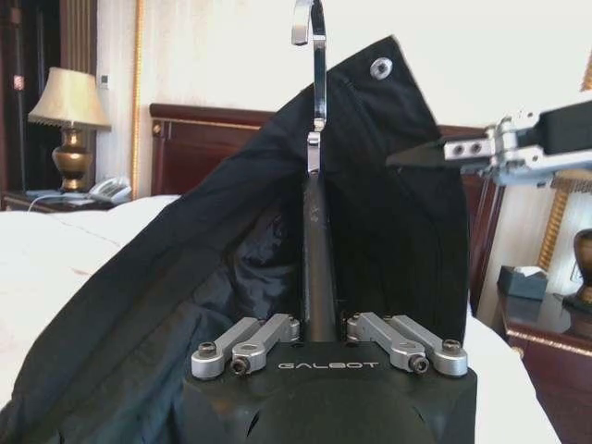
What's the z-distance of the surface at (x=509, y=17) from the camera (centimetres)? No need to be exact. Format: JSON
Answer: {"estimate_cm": 145}
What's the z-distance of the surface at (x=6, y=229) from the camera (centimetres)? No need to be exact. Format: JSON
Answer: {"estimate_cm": 133}
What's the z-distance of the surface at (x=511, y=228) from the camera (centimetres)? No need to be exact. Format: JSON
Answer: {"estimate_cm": 154}
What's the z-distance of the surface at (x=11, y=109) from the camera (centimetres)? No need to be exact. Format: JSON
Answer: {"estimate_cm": 296}
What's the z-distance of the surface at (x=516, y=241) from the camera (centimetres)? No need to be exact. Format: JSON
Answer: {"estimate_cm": 153}
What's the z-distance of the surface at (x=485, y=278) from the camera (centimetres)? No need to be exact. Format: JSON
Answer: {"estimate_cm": 158}
